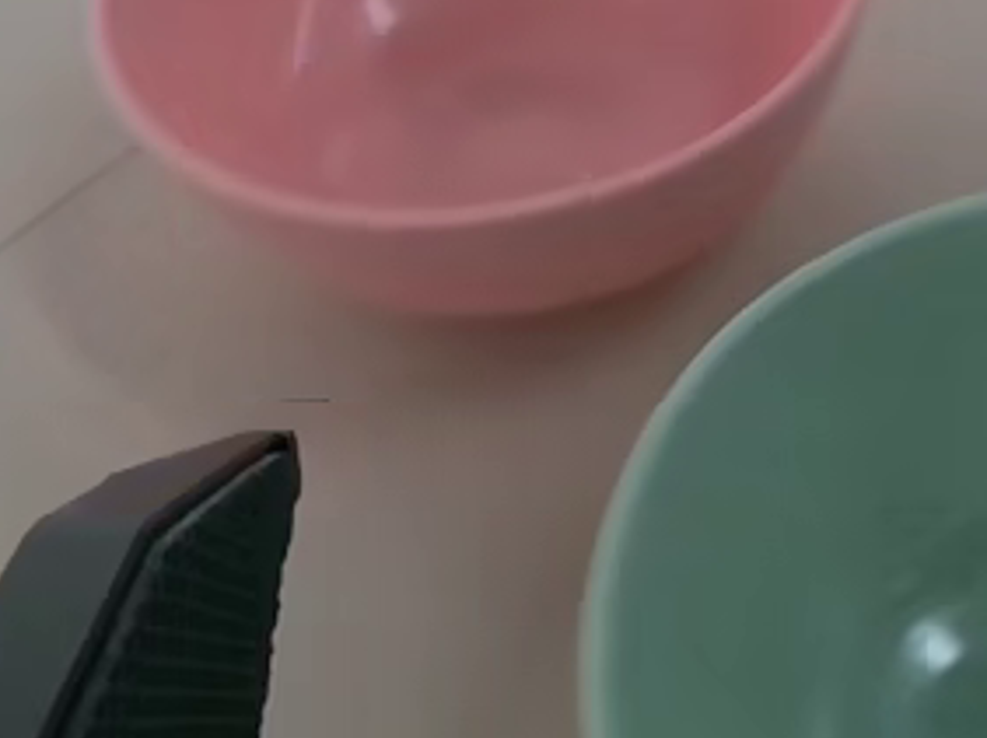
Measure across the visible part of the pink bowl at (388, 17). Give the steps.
Actual size ≈ 12.8 cm
Edges: (92, 17), (859, 17)
Size in pixels = 859 − 92 = 767 px
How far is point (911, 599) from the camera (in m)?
0.199
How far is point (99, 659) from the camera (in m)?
0.068
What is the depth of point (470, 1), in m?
0.295
